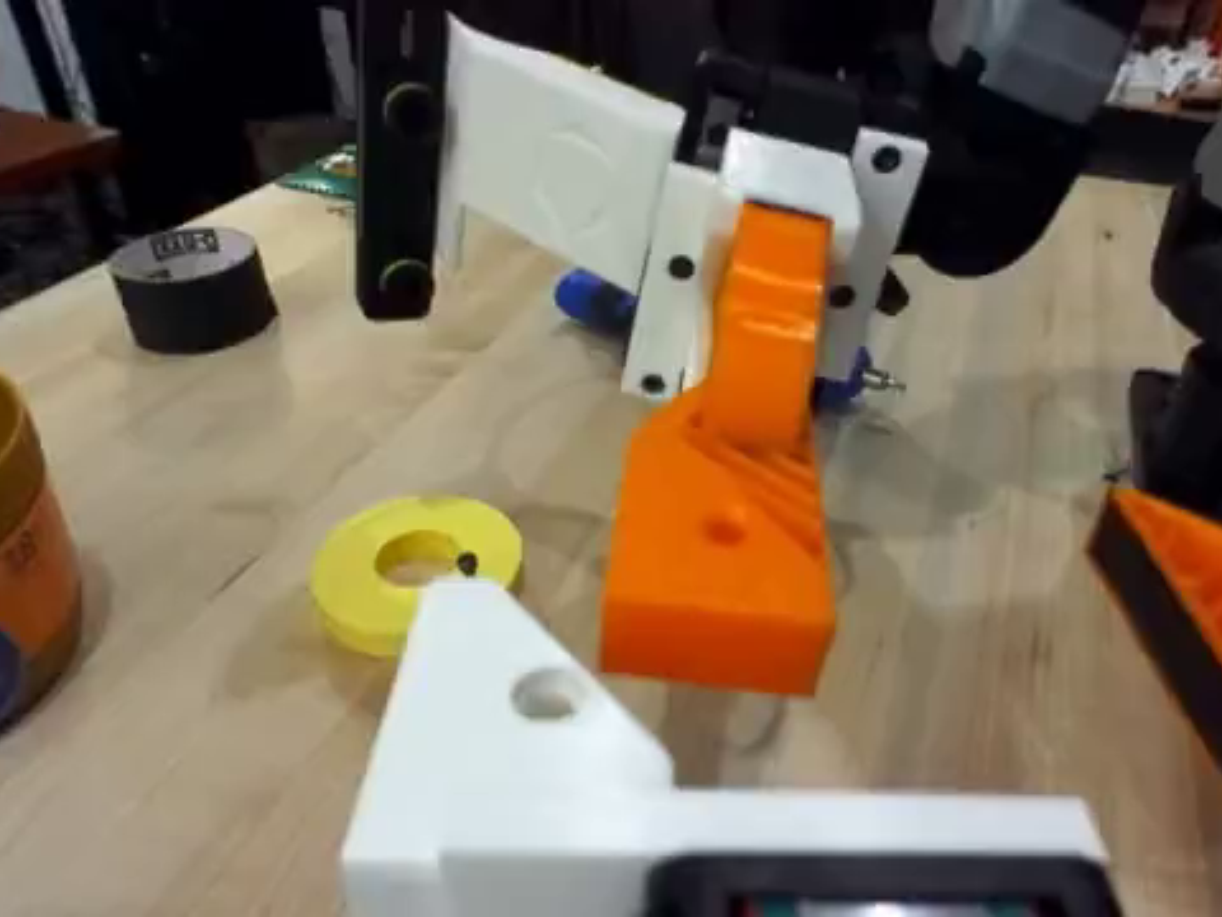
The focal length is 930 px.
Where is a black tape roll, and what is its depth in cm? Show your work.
Pixel: (189, 276)
Opposite edges: (127, 312), (259, 267)
Size in pixels = sqrt((259 - 127)^2 + (312 - 267)^2) = 139 px
Real size: about 8.1 cm
Depth = focal length * real size / size in pixels = 930 * 8.1 / 139 = 54.2 cm
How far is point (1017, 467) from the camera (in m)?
0.496
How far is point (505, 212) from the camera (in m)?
0.319
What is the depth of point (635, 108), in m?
0.276
